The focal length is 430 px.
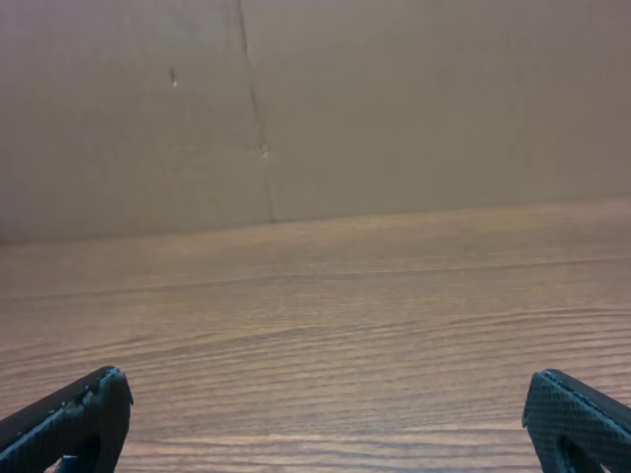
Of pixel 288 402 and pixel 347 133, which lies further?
pixel 347 133

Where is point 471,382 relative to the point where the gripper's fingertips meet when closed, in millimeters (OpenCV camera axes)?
(119, 79, 232)

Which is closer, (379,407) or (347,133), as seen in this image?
(379,407)

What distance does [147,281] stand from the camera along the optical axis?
1.741 feet

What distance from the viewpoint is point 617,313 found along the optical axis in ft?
1.23

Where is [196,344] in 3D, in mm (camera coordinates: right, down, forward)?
(-113, 103, 410)

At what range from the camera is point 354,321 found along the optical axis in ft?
1.36

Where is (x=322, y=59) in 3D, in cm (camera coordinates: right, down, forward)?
(1.0, -22.6, 54.2)

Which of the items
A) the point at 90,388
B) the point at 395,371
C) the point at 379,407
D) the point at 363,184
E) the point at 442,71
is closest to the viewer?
the point at 90,388

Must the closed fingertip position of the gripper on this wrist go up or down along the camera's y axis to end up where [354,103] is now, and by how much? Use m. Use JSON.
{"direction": "up", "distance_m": 0.212}

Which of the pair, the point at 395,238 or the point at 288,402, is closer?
the point at 288,402

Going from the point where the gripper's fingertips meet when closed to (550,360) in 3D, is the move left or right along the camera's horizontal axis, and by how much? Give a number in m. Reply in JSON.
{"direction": "right", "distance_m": 0.186}

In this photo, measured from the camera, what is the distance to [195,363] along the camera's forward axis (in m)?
0.39

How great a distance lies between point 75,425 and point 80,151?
62.6cm

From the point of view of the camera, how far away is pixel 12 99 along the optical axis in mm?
580

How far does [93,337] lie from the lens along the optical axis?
1.446ft

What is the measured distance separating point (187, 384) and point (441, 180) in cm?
42.9

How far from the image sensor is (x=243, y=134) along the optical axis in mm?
590

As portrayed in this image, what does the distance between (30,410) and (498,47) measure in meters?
0.59

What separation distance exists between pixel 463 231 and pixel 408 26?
26.7cm

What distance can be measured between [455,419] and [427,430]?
2.2 centimetres

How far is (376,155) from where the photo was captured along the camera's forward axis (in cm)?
59.5

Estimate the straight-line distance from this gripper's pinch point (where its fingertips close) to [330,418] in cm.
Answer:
24.1

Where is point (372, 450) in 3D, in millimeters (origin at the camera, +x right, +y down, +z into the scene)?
(39, 144, 286)

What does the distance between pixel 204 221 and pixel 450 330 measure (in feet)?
1.35

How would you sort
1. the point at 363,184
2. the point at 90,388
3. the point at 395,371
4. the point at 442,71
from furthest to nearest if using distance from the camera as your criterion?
the point at 363,184 > the point at 442,71 > the point at 395,371 > the point at 90,388

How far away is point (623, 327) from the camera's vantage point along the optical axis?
0.36m
